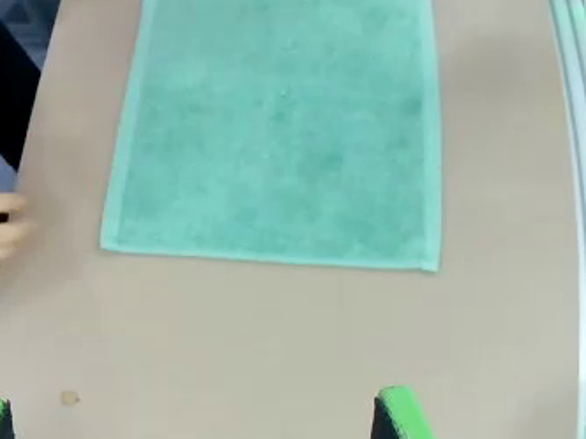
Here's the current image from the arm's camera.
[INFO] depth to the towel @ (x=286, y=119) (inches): 26
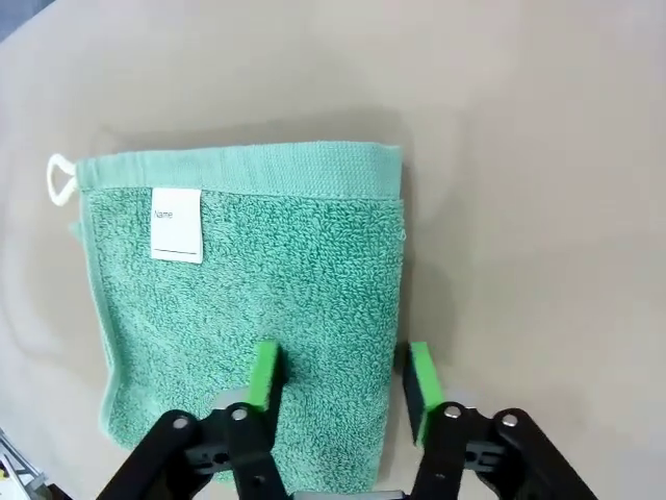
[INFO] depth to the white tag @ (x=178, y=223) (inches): 6
